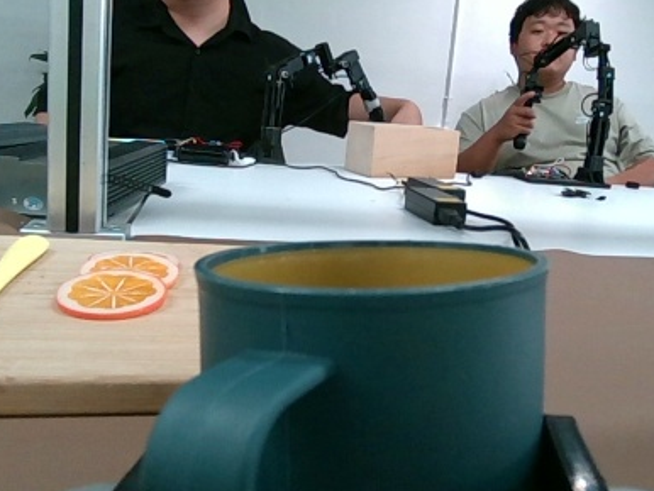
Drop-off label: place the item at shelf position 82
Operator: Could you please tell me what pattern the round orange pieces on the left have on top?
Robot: Citrus segments, like a sliced orange
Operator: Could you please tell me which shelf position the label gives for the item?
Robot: Shelf position 82
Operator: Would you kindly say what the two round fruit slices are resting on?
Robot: The fruit slices are on a light wooden board.
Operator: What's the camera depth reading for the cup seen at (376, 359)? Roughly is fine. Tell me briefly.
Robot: 11 cm from the camera.
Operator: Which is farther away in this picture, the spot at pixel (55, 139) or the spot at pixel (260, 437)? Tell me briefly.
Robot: The spot at pixel (55, 139) is the more distant one.
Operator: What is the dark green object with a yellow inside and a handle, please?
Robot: A mug
